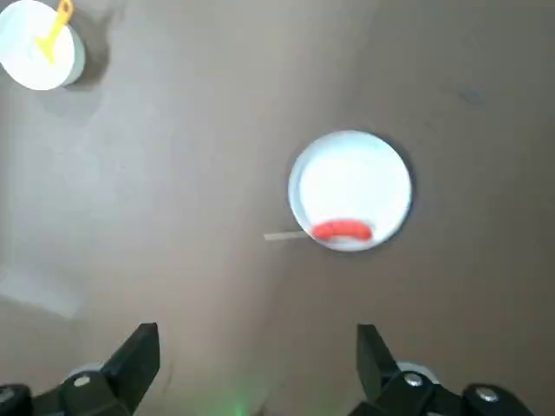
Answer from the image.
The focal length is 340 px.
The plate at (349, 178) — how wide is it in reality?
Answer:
19.2cm
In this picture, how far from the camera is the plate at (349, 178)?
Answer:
53.2cm
